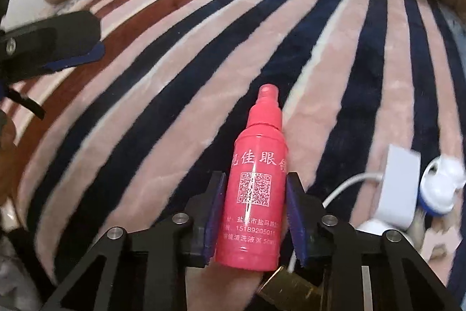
<question>If a vertical line swept across the image from right to left, which would it hit last: the white charger block at column 399, row 185 or the brass padlock?
A. the brass padlock
B. the white charger block</question>
<answer>A.</answer>
<question>Of right or left, which half of the picture contains the white charger block at column 399, row 185?
A. left
B. right</question>
<answer>B.</answer>
<question>With y pointing up, when moving the mouse from the brass padlock to the white charger block at column 399, row 185, is the vertical offset positive or negative?
A. negative
B. positive</question>
<answer>B.</answer>
